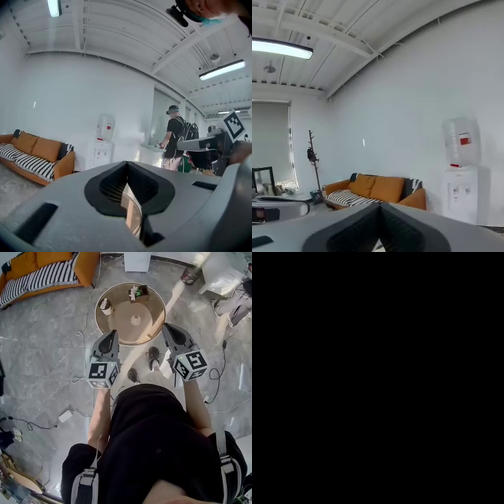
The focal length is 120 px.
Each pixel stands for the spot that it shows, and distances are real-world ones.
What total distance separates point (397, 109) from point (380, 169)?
3.391 feet

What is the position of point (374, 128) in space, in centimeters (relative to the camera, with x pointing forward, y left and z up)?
(213.1, 6.4, -3.3)

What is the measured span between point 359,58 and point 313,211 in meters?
3.165

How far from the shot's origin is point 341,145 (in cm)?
291.0

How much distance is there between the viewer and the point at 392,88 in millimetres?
1894

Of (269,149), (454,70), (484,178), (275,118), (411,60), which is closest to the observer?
(484,178)

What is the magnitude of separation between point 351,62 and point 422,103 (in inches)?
67.04

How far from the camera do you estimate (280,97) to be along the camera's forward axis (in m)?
2.540

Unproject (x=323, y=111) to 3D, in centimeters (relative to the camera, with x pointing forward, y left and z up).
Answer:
(321.1, 148.2, 40.8)

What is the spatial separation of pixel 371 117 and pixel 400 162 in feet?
3.078

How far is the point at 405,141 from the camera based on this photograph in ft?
5.482

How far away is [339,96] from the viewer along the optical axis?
3049 mm

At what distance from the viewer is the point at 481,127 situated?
102.3cm

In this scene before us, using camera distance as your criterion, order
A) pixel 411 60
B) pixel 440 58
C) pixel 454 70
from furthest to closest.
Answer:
pixel 411 60 → pixel 440 58 → pixel 454 70

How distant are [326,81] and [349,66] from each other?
0.769m

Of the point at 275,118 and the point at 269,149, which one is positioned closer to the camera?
the point at 269,149

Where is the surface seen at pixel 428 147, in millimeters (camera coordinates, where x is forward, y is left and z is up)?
(1434, -633, -258)

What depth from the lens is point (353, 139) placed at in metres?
2.554

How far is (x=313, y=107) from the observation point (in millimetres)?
3059

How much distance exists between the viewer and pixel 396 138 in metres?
1.791

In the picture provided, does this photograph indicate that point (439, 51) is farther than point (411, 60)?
No

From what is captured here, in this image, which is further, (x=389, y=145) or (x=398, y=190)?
(x=389, y=145)

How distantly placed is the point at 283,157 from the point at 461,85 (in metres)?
3.533
